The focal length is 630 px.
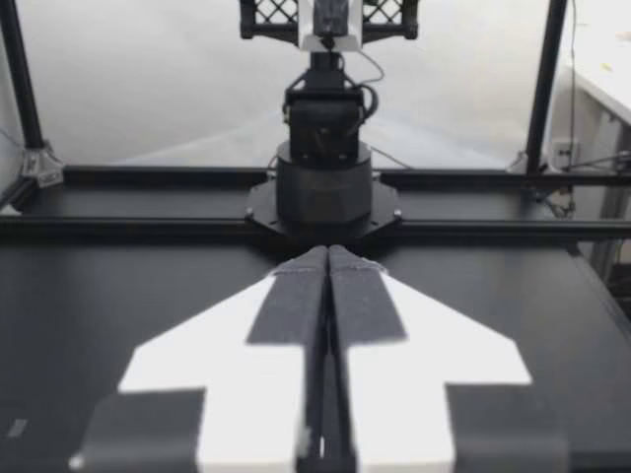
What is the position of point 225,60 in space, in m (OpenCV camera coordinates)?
(-0.163, -0.257, 0.936)

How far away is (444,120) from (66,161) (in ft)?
1.976

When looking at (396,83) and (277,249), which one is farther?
(396,83)

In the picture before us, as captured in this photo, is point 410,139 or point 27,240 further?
point 410,139

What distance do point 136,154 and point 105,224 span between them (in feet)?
0.797

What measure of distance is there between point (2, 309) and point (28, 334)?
0.201 ft

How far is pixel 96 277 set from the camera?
2.313ft

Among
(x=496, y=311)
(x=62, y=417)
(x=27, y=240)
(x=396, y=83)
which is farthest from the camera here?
(x=396, y=83)

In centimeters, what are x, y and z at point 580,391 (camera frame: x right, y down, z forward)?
(21.1, 13.7, 54.0)

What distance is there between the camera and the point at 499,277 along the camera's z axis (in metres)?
0.700

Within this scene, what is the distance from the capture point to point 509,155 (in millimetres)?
1014

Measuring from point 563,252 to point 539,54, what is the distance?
0.305m

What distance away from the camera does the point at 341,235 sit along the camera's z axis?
2.463 ft

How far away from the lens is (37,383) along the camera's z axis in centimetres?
55.4

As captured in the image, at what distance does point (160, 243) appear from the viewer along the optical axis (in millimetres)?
771

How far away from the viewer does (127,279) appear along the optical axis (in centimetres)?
70.2

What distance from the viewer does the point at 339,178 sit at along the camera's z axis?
732 millimetres
